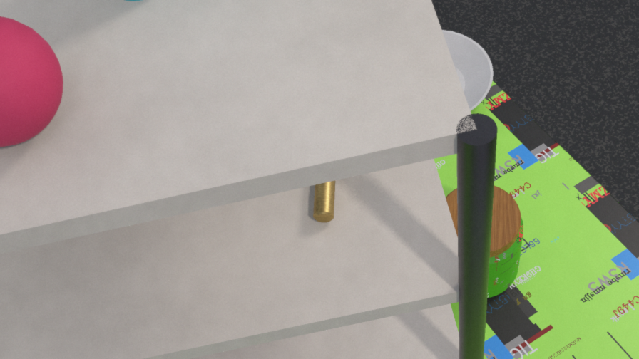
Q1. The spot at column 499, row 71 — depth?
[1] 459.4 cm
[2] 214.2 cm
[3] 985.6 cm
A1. 2

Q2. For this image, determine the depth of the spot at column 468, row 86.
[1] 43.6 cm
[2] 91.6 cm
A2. 2

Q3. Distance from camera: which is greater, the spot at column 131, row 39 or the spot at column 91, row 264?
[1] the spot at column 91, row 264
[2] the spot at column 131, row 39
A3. 1

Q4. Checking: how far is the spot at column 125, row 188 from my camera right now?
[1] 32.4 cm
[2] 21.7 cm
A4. 1

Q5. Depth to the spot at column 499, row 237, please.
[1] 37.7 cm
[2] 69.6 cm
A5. 2

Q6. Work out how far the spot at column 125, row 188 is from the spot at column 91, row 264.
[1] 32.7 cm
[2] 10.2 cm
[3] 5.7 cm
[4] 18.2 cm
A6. 4

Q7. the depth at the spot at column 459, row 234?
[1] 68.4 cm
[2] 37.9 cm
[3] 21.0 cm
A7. 2

